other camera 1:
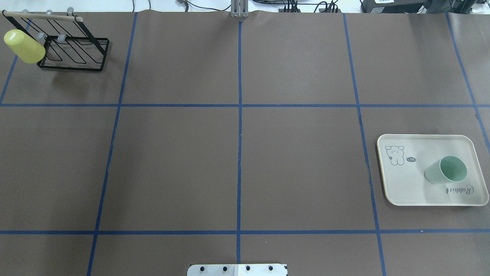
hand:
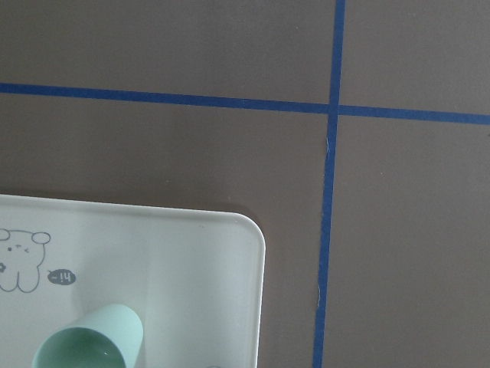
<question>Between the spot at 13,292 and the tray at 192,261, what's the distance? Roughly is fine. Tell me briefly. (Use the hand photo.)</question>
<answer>Around 19 cm.</answer>
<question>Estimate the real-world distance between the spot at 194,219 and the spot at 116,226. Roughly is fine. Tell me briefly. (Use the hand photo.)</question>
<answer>Close to 8 cm.</answer>
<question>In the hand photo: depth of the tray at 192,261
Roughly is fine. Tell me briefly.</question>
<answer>Roughly 36 cm from the viewpoint.</answer>
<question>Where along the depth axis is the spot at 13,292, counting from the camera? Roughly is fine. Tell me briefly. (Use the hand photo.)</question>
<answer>About 36 cm from the camera.</answer>
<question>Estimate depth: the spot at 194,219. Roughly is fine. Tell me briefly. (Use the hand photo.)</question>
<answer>About 36 cm.</answer>
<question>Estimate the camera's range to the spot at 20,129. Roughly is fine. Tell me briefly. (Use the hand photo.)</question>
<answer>The spot at 20,129 sits about 36 cm away.</answer>
